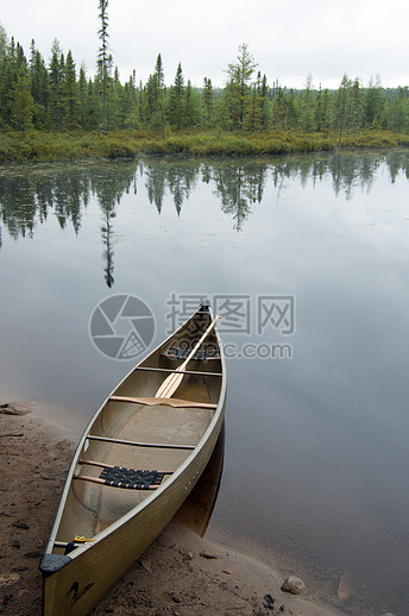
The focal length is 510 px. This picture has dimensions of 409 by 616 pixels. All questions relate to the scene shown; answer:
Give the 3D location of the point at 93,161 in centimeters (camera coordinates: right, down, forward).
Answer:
(-813, -1070, 3779)

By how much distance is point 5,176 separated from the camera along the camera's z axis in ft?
92.4

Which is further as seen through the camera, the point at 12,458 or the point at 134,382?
the point at 134,382

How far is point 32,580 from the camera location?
3.62 metres

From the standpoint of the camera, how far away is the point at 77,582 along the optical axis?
123 inches

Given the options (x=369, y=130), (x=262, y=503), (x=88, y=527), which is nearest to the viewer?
(x=88, y=527)

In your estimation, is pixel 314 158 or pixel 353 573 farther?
pixel 314 158

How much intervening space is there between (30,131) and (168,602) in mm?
48275

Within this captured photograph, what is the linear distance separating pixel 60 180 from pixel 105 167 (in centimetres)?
724

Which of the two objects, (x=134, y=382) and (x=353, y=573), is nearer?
(x=353, y=573)

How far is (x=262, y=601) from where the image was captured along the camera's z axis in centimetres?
375

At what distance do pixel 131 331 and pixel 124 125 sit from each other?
5638cm

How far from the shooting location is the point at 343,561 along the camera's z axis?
4314 millimetres

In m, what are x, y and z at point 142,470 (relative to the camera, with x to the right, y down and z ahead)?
(-0.56, 1.46, 4.55)

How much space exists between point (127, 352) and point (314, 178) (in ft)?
80.0

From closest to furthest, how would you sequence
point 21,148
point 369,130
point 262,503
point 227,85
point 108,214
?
point 262,503, point 108,214, point 21,148, point 227,85, point 369,130

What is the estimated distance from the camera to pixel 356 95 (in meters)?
69.8

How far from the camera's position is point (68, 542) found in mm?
3386

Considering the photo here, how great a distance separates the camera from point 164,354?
7.39 meters

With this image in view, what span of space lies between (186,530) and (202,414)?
68.8 inches

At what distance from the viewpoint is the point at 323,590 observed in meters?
3.99

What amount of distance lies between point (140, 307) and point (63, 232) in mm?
7600

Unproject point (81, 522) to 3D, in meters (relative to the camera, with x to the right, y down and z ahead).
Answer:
(-0.99, 1.73, 4.05)
